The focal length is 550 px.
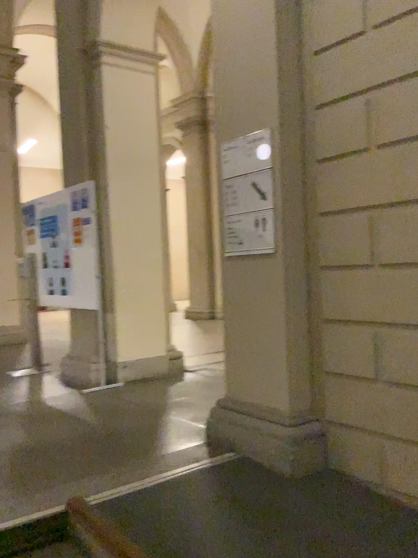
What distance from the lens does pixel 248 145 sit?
10.1 ft

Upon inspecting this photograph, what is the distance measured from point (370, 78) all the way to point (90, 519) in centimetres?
237

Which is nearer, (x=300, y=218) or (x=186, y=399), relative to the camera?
(x=300, y=218)

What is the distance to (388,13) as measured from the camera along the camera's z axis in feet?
8.34

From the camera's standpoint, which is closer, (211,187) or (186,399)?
(211,187)

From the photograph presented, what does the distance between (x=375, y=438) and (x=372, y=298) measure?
69 centimetres

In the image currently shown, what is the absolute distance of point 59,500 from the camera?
2.61 meters

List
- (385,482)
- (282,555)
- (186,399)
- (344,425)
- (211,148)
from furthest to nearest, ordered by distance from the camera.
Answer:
(186,399) → (211,148) → (344,425) → (385,482) → (282,555)

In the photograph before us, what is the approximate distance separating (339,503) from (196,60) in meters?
2.55

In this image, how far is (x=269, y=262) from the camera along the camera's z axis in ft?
10.3

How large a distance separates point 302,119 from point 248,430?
1749 millimetres

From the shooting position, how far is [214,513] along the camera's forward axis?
8.10 feet

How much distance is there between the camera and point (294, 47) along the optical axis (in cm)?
302

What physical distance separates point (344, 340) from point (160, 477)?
118 centimetres

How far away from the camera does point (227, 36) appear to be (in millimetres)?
3209

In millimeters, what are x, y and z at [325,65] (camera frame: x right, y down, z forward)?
(611, -1113, 2863)

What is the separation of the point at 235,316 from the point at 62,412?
1761 millimetres

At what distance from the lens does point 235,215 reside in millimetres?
3129

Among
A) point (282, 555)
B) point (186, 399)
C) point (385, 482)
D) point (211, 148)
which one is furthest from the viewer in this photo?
point (186, 399)

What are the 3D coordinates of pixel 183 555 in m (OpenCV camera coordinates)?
(-0.10, 1.08, 2.15)

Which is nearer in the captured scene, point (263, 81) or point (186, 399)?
point (263, 81)

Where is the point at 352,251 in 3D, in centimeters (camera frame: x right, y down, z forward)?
(73, -14, 278)

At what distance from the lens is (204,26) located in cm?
329
